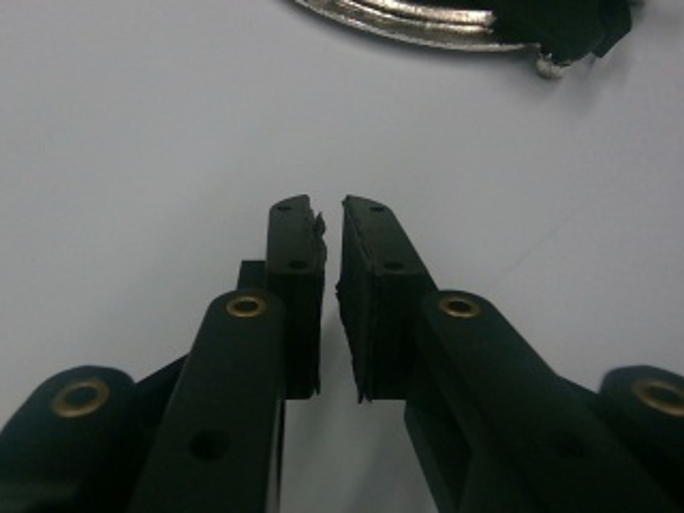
the surface at (379, 340) z-depth ... 8.3 cm
farther from camera (the surface at (584, 165) vs the surface at (131, 432)) ... the surface at (584, 165)
the surface at (405, 328) camera distance ... 8.3 cm
the surface at (612, 71) depth estimate ... 16.6 cm
camera range to the surface at (328, 191) ... 13.8 cm
the surface at (402, 118) depth estimate ... 15.3 cm
